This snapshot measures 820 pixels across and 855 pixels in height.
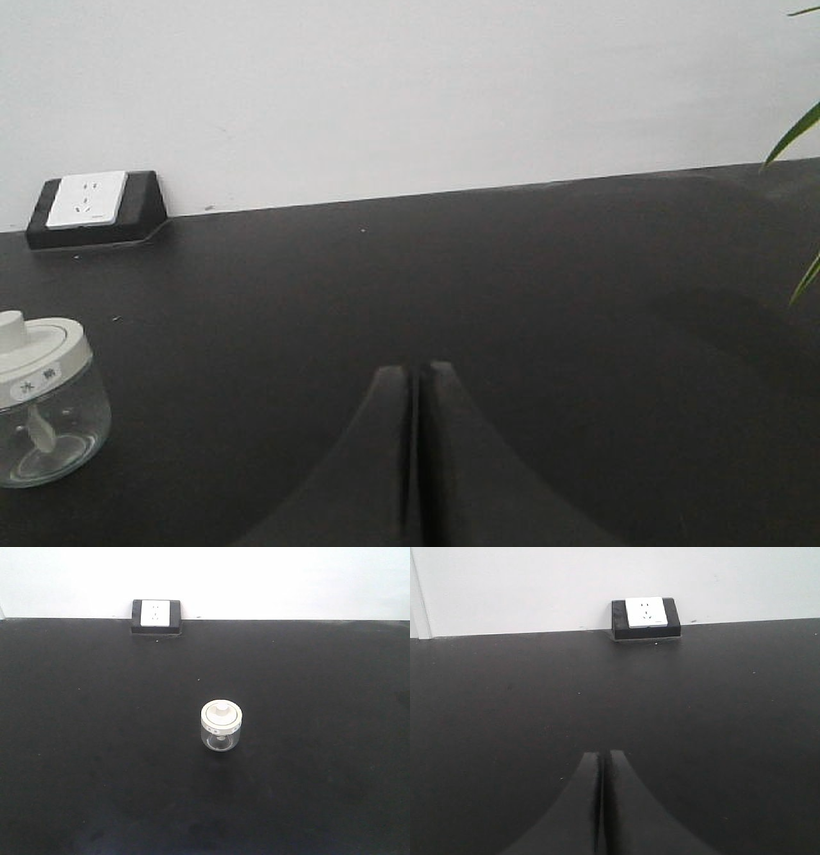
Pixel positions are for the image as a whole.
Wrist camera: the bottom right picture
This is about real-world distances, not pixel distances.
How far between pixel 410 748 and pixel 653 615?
568 millimetres

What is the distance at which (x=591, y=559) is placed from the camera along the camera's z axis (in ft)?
2.59

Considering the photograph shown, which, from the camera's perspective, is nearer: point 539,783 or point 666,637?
point 539,783

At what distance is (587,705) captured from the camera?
19.43 inches

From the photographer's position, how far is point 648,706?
0.49 m

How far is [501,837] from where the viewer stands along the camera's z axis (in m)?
0.29

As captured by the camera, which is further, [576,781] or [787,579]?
[787,579]

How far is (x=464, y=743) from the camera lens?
408 mm

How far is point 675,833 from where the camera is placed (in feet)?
0.24

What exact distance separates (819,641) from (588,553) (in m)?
0.52

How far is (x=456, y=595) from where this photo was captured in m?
0.79

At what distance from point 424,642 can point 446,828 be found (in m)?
0.59

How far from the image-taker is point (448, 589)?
30.97 inches

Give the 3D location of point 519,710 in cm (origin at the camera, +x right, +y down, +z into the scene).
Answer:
(-13.0, 1.4, 47.8)

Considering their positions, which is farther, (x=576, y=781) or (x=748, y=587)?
(x=748, y=587)

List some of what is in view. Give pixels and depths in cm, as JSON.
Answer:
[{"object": "wall socket", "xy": [645, 615], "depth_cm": 79.9}]

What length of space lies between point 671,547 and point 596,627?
251mm

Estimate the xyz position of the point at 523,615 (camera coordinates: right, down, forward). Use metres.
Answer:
(-0.218, -0.205, 0.833)
